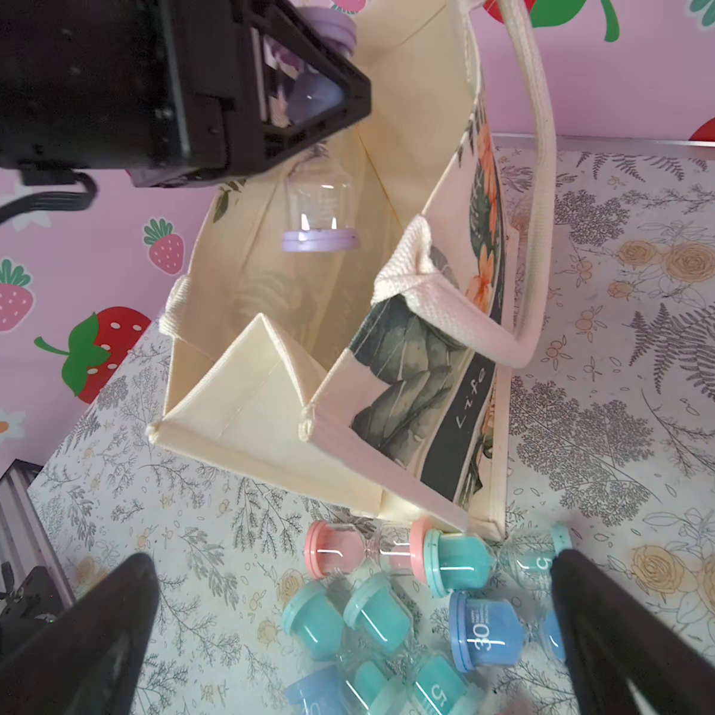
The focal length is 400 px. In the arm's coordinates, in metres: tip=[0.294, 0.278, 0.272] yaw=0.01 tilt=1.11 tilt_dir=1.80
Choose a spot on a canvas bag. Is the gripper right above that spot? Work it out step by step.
Canvas bag: at (410, 347)
Spot straight below the gripper: (488, 624)
Offset right in the picture: about 0.008 m (as if seen from straight overhead; perspective puts the point's pixel left of the landing spot)
Offset up in the picture: about 0.089 m
Picture right, in the arm's axes = (cos(yaw), sin(yaw)) = (cos(0.01), sin(0.01)) = (1.000, 0.010)
Picture up, in the arm's axes = (-sin(yaw), cos(yaw)) = (-0.010, 1.000)
Move = offset right * picture right + offset up * picture up = 0.008 * (1.000, 0.010) + 0.089 * (-0.010, 1.000) = (0.007, 0.089) m
New position = tip + move = (0.294, 0.278) + (0.007, 0.089) = (0.301, 0.367) m
Length of the move = sqrt(0.007^2 + 0.089^2) = 0.089 m
Lined up (within 0.02 m)? 0.089 >= 0.02, so no
